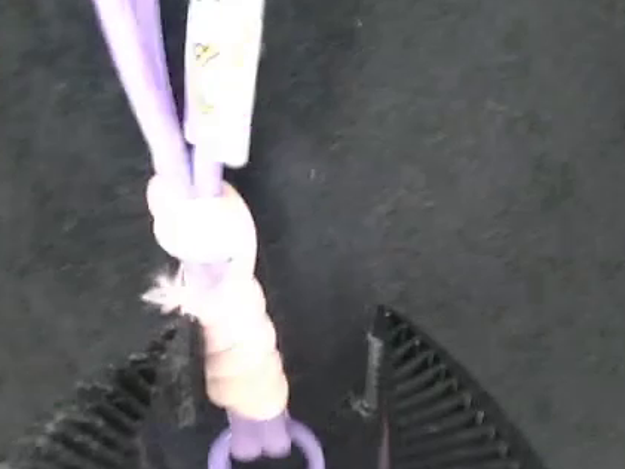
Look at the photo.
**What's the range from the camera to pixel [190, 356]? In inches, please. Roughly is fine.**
The depth is 5 in.

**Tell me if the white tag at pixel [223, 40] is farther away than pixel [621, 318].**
no

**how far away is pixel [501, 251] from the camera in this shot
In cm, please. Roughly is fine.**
I'd say 14 cm.

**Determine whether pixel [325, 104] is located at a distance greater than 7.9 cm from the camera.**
yes

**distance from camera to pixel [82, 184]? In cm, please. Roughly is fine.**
Roughly 12 cm from the viewpoint.

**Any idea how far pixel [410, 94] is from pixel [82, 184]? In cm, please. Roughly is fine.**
Around 6 cm, point to point.

